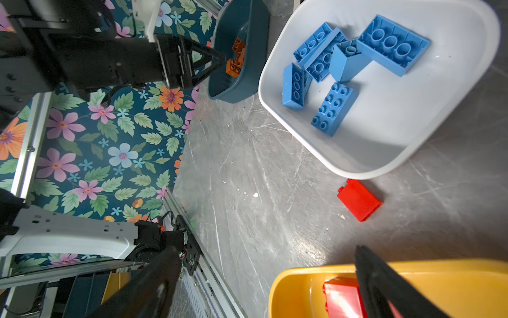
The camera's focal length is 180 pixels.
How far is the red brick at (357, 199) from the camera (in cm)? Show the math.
True size ≈ 3.1 cm
Edge pixels: (348, 209), (367, 189)
Size in pixels = √((367 − 348)² + (209 − 189)²) = 28 px
Distance from the camera = focal length × true size ÷ size in pixels = 180 × 3.1 ÷ 28 = 19.9 cm
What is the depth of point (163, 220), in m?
0.718
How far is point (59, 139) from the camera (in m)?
0.560
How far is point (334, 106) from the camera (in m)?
0.241
